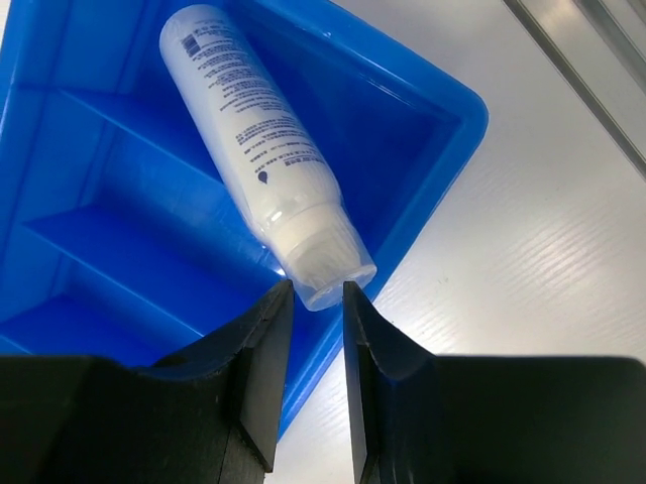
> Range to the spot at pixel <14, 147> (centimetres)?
20 centimetres.
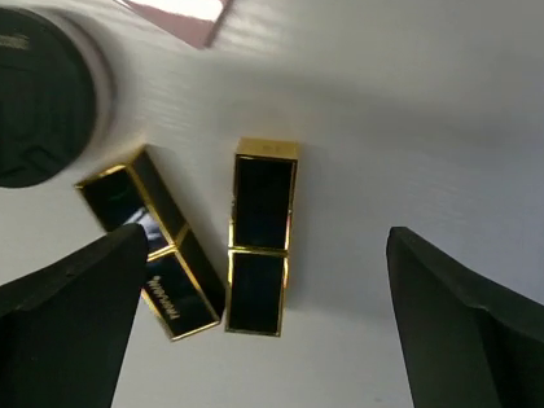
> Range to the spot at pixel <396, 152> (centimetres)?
19 centimetres.
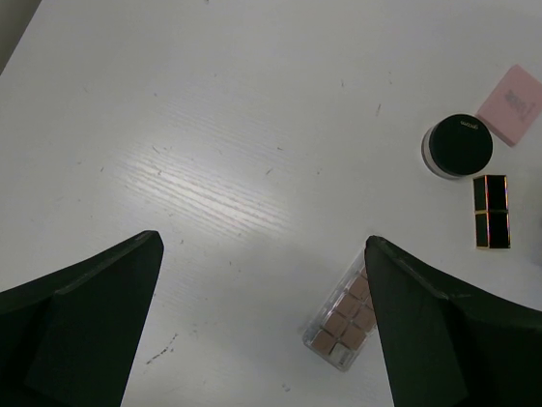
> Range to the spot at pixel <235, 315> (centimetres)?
37 centimetres.
